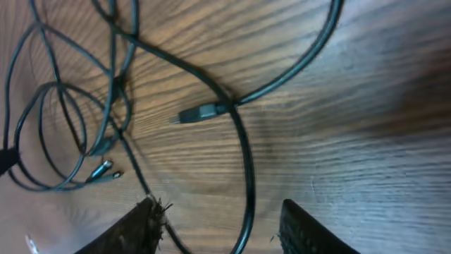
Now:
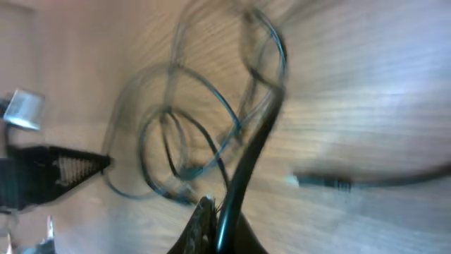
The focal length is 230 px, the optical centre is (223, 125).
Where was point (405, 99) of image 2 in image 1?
out of view
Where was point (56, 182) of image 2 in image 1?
out of view
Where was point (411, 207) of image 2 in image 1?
[293, 110]
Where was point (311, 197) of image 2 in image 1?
[207, 135]
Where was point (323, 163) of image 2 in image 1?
[203, 92]
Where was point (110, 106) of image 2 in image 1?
[15, 104]
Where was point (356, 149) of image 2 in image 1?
[227, 62]
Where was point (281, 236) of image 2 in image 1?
[198, 186]
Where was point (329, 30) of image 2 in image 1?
out of view
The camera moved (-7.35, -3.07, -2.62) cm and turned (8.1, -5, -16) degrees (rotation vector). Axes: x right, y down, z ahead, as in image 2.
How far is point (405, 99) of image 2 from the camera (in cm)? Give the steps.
In image 1: out of view, so can't triangulate
Depth by eye ≈ 14.1 cm
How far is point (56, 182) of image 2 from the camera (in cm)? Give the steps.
In image 1: out of view, so can't triangulate
Depth by eye ≈ 25.3 cm
